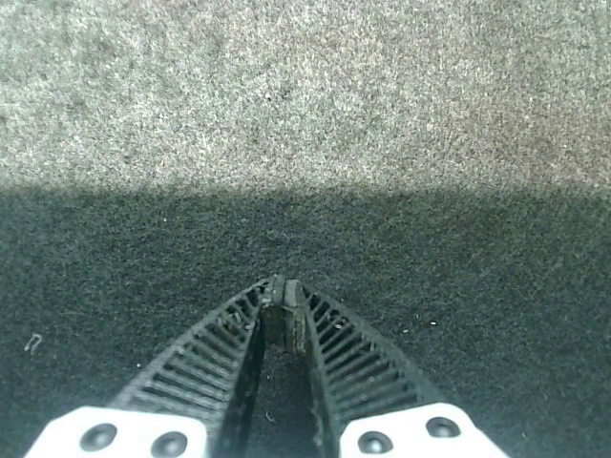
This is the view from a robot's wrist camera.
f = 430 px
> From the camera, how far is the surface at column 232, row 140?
150 millimeters
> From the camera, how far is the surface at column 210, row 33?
155 millimeters
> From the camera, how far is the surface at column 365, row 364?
97 millimeters
